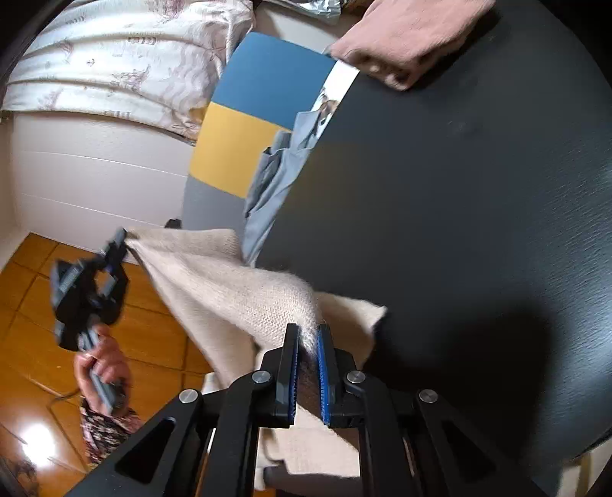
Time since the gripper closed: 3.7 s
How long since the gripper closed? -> 3.7 s
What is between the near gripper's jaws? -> a beige cloth
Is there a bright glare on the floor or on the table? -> on the floor
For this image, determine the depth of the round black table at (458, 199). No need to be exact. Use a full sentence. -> The distance between the lens and the round black table at (458, 199) is 15 centimetres.
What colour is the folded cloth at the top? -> pink
